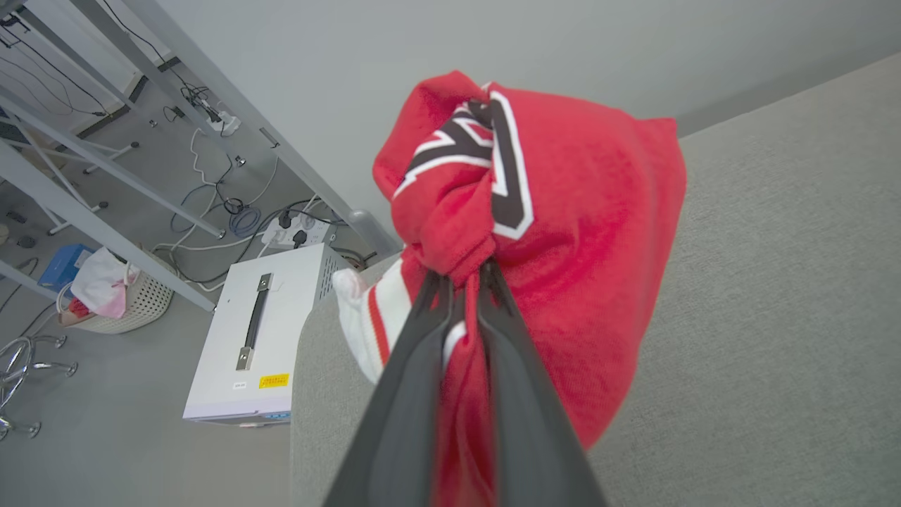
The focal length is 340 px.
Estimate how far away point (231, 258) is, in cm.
107.0
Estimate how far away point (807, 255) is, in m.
0.263
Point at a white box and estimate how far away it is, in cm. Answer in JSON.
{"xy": [261, 332], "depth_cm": 66.1}
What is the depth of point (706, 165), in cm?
34.5
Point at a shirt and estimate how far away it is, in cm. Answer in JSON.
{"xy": [585, 282], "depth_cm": 9.9}
